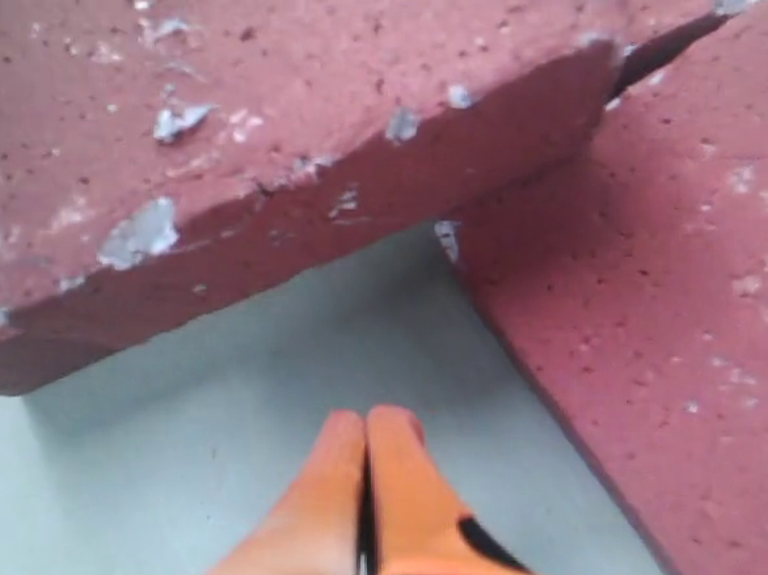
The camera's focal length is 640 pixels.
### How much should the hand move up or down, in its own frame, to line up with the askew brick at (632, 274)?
Up by 0.024 m.

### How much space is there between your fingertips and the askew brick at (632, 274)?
0.071 m.

